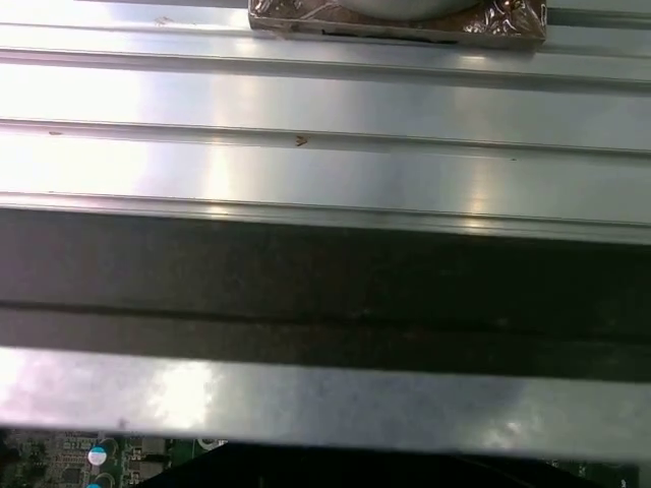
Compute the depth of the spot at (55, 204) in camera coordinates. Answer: Around 21.3 cm.
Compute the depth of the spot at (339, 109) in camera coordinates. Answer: Around 22.0 cm.
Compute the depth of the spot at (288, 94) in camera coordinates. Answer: Around 22.0 cm.
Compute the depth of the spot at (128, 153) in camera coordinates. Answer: Around 21.6 cm.
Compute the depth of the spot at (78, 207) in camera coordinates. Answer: Around 21.3 cm.
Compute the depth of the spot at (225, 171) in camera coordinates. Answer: Around 21.7 cm.
